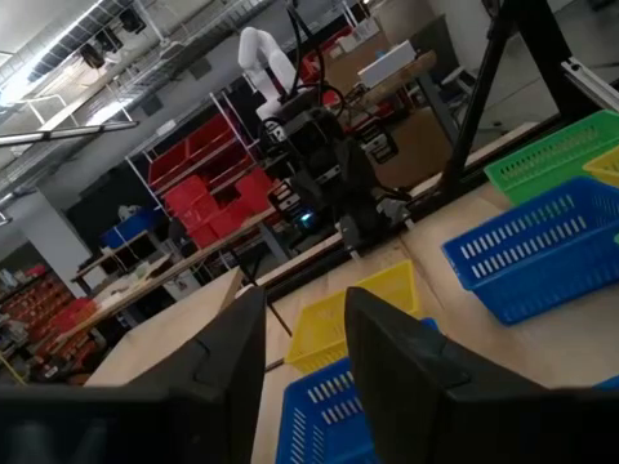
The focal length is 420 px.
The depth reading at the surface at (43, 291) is 13 feet.
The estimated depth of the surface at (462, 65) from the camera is 12 feet.
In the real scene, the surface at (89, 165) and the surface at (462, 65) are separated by 12 feet, point to point.
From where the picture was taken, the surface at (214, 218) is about 7 feet away.
